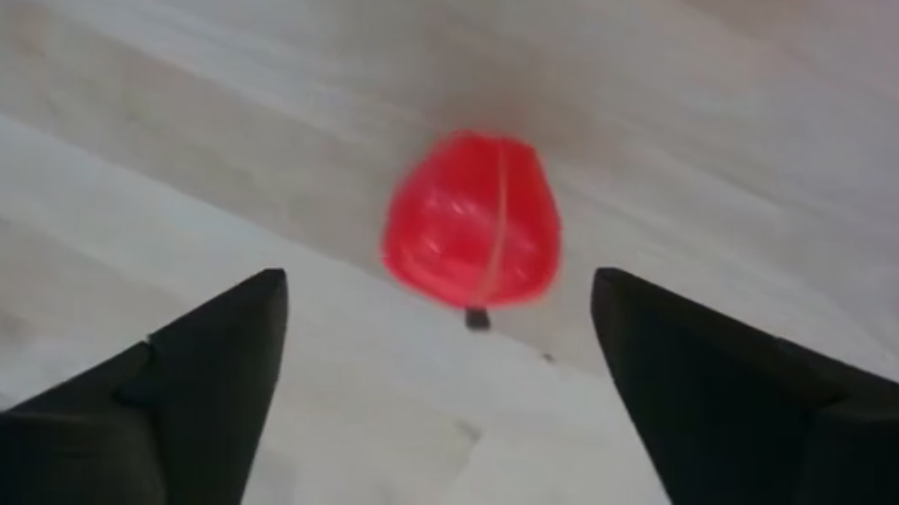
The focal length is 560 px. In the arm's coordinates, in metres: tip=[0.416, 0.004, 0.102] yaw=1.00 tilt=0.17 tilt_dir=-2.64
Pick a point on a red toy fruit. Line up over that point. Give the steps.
Red toy fruit: at (471, 244)
Spot straight below the gripper: (459, 213)
Error right in the image ≈ 0.004 m
Error up in the image ≈ -0.009 m
Image right, in the arm's axes = (cos(yaw), sin(yaw)) = (cos(1.00), sin(1.00)) = (0.540, 0.841)
Image up, in the arm's axes = (-sin(yaw), cos(yaw)) = (-0.841, 0.540)
Move = error right · image right + error up · image up = 0.004 · (0.540, 0.841) + (-0.009) · (-0.841, 0.540) = (0.010, -0.001) m
Target = tip + move = (0.416, 0.004) + (0.010, -0.001) = (0.426, 0.003) m
Distance to move = √(0.010² + (-0.001)²) = 0.010 m
Lined up before moving (within 0.02 m)? 0.010 < 0.02, so yes
